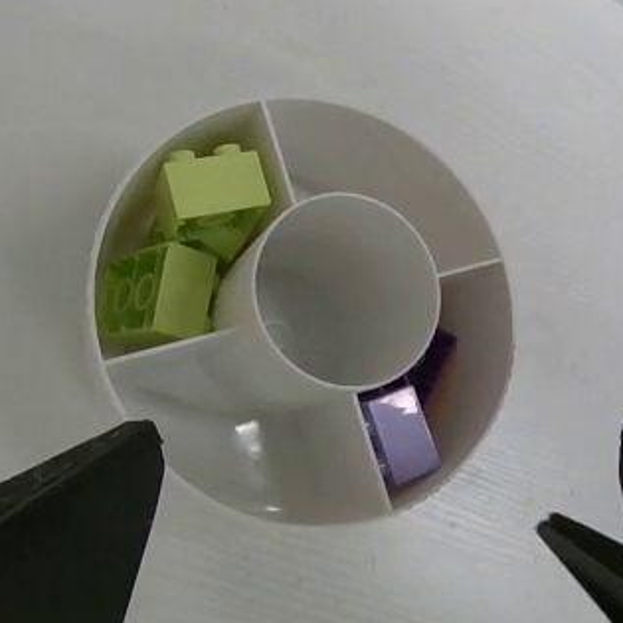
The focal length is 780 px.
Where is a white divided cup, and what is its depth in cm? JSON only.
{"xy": [333, 297], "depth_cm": 31.4}
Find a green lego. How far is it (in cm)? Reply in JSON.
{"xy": [208, 198], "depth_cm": 25.2}
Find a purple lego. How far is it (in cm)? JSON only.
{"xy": [398, 430], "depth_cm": 27.7}
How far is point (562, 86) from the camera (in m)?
0.44
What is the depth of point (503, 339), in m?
0.29
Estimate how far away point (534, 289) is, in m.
0.41
